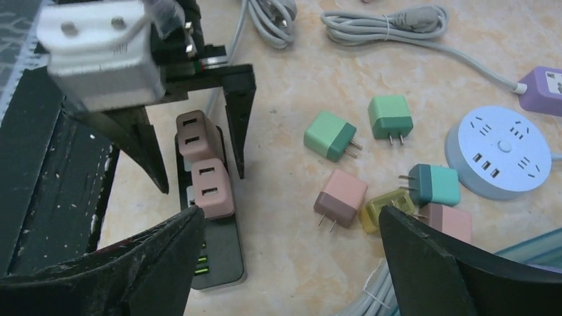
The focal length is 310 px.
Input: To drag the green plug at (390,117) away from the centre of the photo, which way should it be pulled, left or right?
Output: right
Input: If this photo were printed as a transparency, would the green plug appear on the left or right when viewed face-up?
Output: right
